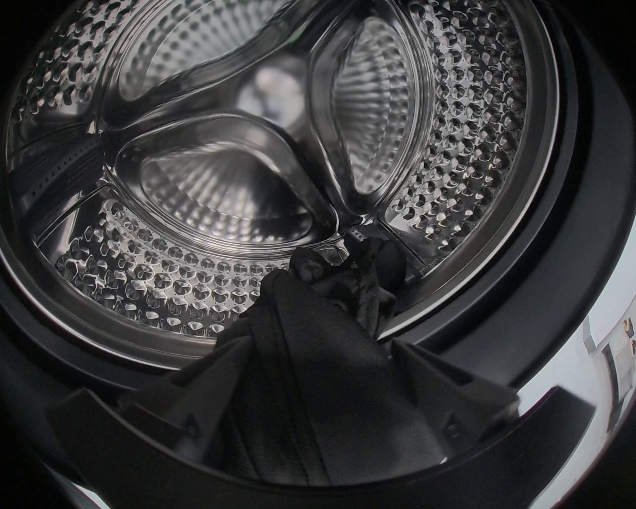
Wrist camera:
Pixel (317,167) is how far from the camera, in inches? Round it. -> 9
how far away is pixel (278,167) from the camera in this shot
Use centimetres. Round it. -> 23
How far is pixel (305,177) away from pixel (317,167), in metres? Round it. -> 0.02
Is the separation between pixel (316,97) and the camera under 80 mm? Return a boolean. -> false
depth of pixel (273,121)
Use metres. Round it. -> 0.18
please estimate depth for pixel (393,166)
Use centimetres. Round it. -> 28
